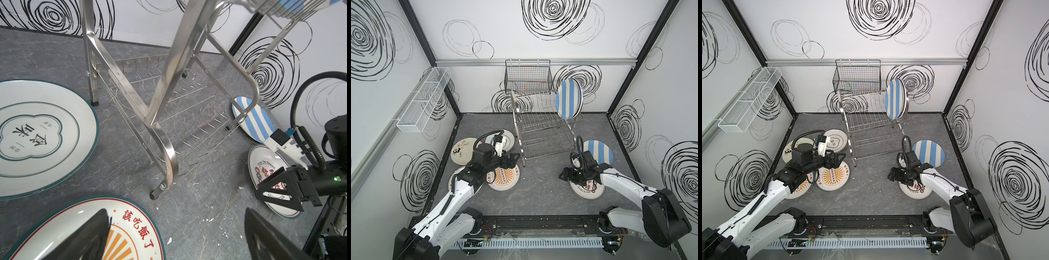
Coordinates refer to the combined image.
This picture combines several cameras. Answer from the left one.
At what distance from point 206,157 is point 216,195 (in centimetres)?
8.8

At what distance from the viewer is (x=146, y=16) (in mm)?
490

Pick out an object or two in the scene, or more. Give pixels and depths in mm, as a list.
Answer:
- green-rimmed plate (30,137): 250 mm

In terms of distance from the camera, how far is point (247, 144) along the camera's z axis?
47.0cm

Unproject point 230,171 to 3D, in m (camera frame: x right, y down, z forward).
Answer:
(0.154, 0.106, 0.386)

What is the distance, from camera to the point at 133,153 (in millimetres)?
310

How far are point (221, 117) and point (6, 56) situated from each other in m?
0.544

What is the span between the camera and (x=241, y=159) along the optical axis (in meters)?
0.425

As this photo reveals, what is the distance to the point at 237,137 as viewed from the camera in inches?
18.50

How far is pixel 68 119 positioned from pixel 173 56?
267 millimetres

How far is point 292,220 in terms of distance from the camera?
386 mm

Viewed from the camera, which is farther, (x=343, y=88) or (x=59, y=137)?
(x=343, y=88)

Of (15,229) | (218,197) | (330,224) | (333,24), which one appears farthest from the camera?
(333,24)

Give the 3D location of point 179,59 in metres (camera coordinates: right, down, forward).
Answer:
(0.005, -0.049, 0.111)

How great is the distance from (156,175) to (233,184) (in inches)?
8.06

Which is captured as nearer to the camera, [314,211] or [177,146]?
[177,146]

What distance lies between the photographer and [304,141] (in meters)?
0.283

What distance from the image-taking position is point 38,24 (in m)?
0.393
